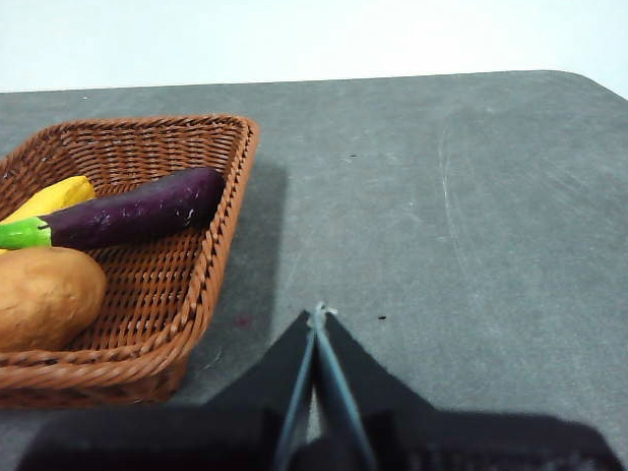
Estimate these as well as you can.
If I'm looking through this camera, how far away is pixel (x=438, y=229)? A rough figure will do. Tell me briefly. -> Along the camera's viewing axis, pixel (x=438, y=229) is 0.37 m out.
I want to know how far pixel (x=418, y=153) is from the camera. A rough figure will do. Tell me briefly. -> From the lens, pixel (x=418, y=153) is about 0.49 m away.
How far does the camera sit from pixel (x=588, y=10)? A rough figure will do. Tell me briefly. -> The camera sees pixel (x=588, y=10) at a depth of 0.67 m.
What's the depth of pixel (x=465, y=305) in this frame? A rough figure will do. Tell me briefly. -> The photo places pixel (x=465, y=305) at a depth of 0.30 m.
